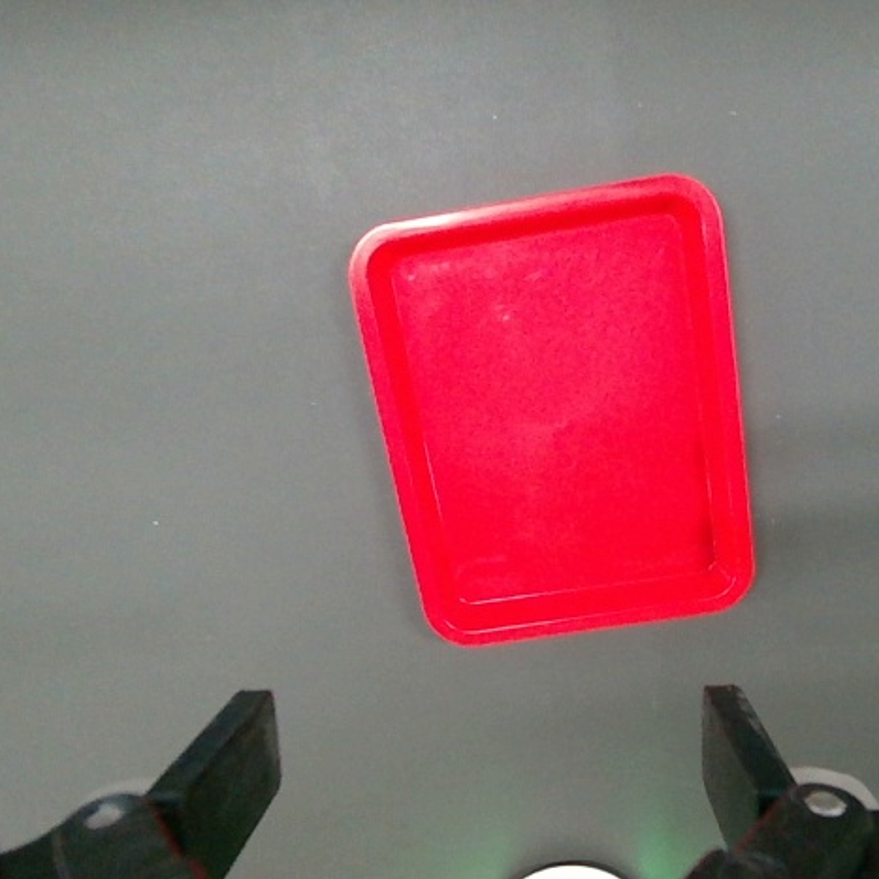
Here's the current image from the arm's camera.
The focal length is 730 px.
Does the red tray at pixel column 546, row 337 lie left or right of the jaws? Should be right.
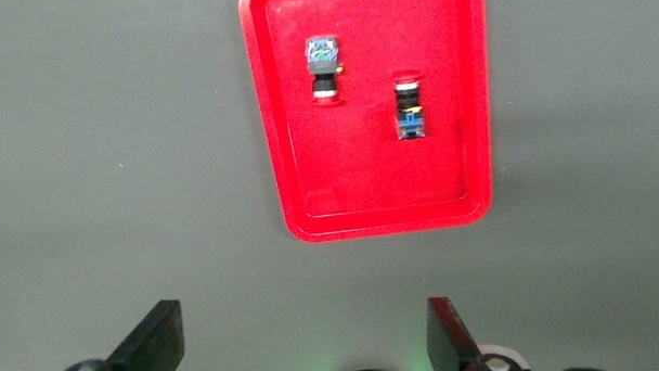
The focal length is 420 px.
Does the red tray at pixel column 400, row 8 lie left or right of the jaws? Should be right.
